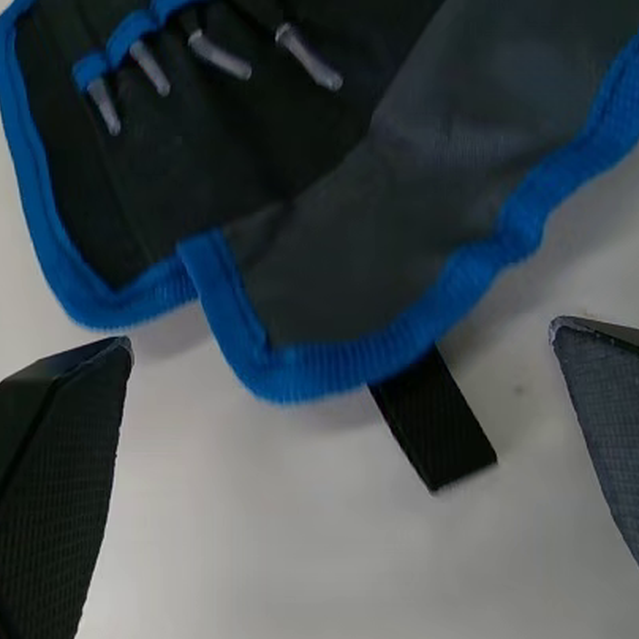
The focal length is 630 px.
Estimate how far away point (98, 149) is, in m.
0.185
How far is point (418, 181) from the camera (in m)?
0.129
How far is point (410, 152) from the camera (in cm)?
13.4
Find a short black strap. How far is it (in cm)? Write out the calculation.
Position in the image: (434, 424)
Opposite edges: (399, 443), (467, 403)
Span in pixels = √((467 - 399)² + (443 - 403)²) = 79 px
Actual span ≈ 1.5 cm
Depth = focal length · actual span / span in pixels = 630 · 1.5 / 79 = 12.0 cm
